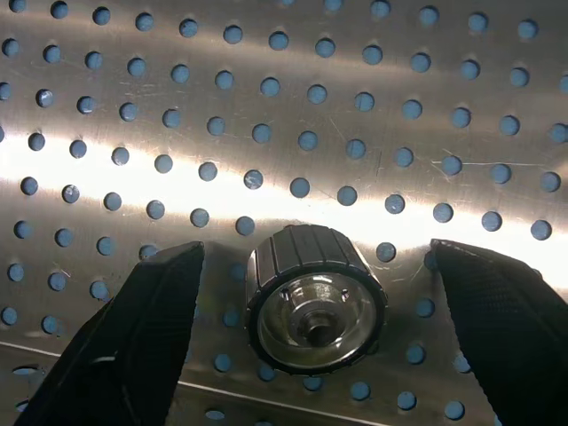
What's the camera depth reading for the point at <199, 175>?
Around 11.8cm
What's the camera depth reading for the point at <272, 91>?
Around 11.8cm
What's the camera depth reading for the point at <327, 149>?
Around 11.7cm
What's the camera depth reading for the point at <459, 125>?
Around 11.5cm
